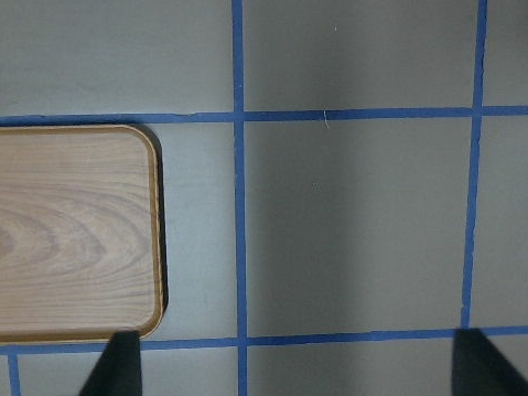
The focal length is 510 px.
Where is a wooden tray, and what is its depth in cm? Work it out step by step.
Position in the image: (19, 234)
Edge pixels: (27, 128), (33, 340)
Size in pixels = √((33 − 27)² + (340 − 128)²) = 212 px
Physical size ≈ 22.4 cm
Distance from the camera = focal length × physical size / size in pixels = 510 × 22.4 / 212 = 53.9 cm
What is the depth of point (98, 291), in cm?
52.9
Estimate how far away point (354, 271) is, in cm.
54.1
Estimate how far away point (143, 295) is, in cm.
53.2
